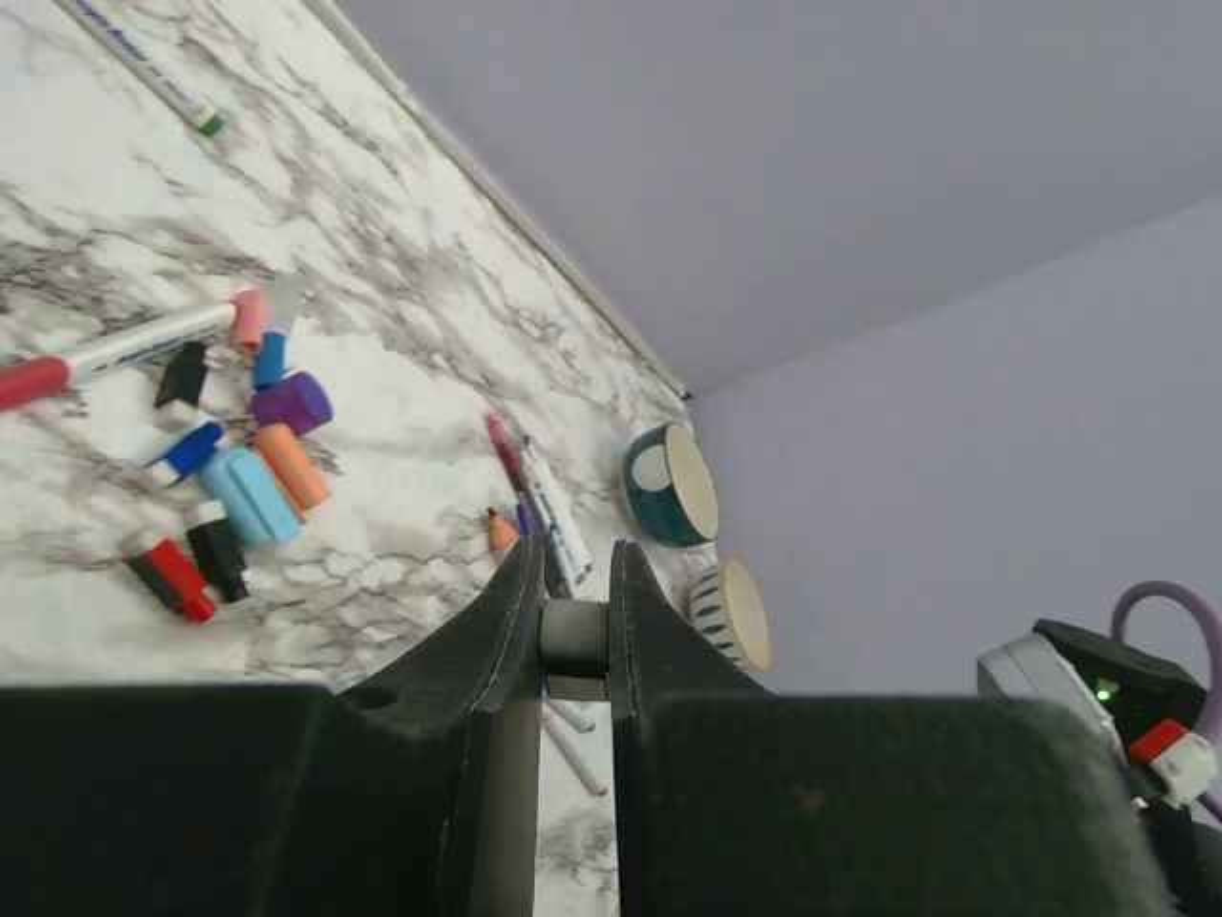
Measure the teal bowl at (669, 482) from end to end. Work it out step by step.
Real size ≈ 10.5 cm
Opposite edges: (650, 431), (688, 545)
Size in the image = √((688 - 650)² + (545 - 431)²) = 120 px
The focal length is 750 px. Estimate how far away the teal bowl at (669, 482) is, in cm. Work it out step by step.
Depth = focal length · real size / size in the image = 750 · 10.5 / 120 = 65.6 cm
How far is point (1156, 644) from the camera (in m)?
0.677
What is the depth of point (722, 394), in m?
1.021
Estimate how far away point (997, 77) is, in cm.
63.7
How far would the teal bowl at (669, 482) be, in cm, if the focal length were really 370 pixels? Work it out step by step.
Depth = focal length · real size / size in the image = 370 · 10.5 / 120 = 32.4 cm
